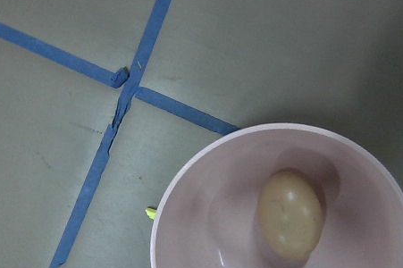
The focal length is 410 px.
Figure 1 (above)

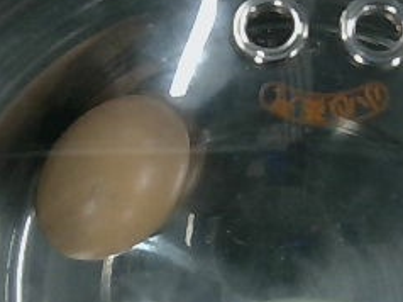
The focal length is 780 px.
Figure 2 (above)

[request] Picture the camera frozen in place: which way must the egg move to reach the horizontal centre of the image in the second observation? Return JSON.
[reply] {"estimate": "right"}
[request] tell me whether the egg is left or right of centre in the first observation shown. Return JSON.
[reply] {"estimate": "right"}
